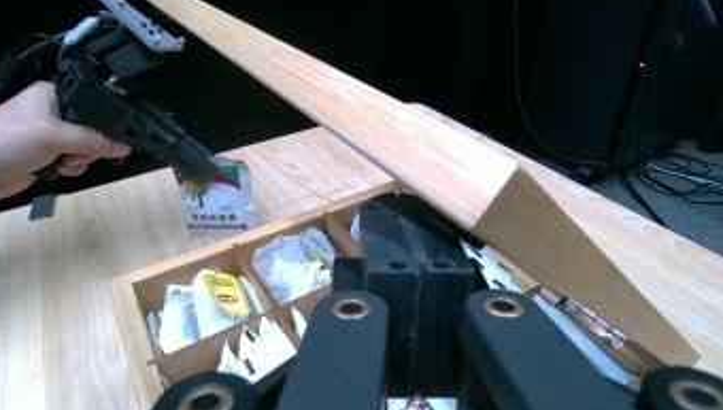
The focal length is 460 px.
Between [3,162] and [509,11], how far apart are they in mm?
1531

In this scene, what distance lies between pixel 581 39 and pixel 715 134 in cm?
87.5

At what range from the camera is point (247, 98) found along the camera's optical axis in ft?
3.608

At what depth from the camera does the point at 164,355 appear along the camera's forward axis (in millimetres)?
237

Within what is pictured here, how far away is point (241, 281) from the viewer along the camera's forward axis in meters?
0.304

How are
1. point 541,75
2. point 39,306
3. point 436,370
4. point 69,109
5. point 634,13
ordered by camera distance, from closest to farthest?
point 436,370 < point 69,109 < point 39,306 < point 634,13 < point 541,75

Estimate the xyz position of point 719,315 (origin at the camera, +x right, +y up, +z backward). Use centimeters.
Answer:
(27.1, -8.4, -34.9)

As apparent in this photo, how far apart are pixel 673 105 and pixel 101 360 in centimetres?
200.7

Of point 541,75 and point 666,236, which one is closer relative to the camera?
point 666,236

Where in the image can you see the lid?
(419,143)

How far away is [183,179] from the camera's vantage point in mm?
400

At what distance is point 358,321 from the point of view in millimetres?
68

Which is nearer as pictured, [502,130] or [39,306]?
[39,306]

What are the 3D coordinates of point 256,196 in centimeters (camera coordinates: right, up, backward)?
(-11.3, 0.9, -49.5)

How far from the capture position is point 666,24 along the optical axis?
1.432 m

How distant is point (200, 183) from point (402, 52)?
3.517ft

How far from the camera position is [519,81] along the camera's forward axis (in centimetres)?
171.4

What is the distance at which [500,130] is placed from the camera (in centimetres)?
179.0
